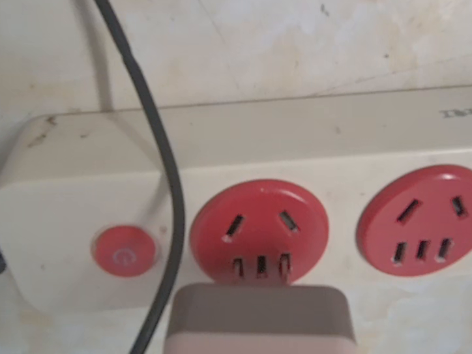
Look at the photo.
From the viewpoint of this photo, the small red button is 0.11 meters away.
